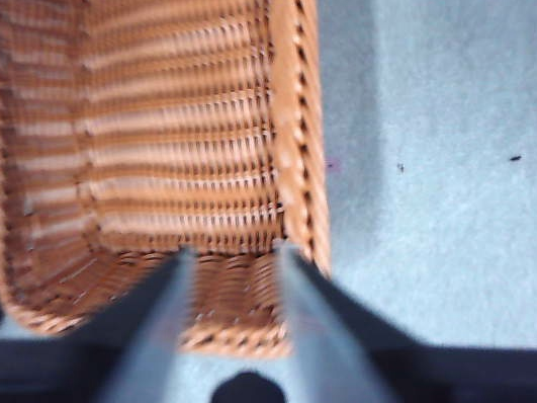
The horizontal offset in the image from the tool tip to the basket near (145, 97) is 2.4 in left.
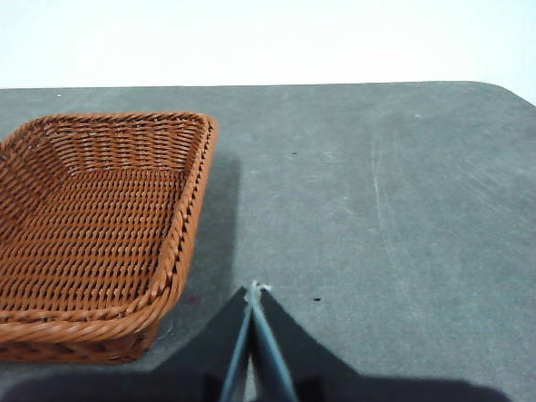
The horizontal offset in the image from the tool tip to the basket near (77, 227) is 5.9 in left.
